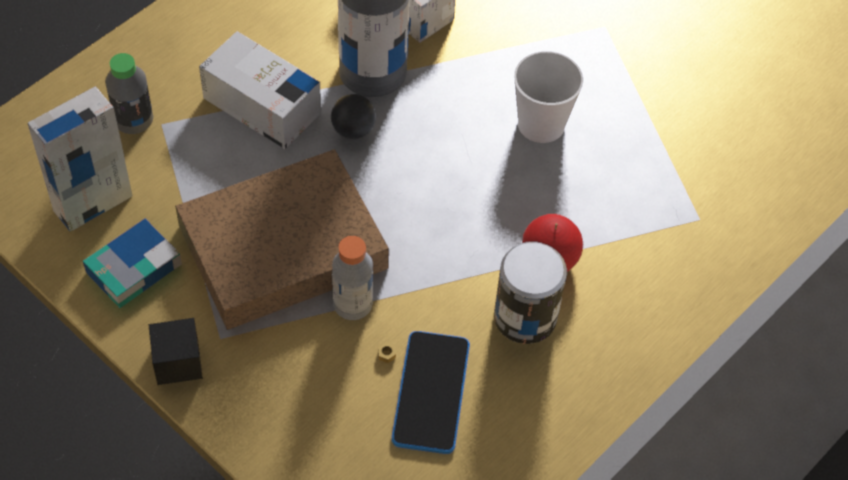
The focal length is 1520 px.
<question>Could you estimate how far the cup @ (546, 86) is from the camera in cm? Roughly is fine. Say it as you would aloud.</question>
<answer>one hundred ninety-three centimetres</answer>
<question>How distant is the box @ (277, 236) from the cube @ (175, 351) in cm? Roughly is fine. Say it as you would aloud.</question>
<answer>nineteen centimetres</answer>
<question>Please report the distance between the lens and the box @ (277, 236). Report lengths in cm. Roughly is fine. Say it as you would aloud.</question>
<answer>one hundred seventy-eight centimetres</answer>
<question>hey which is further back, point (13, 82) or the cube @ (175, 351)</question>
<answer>point (13, 82)</answer>
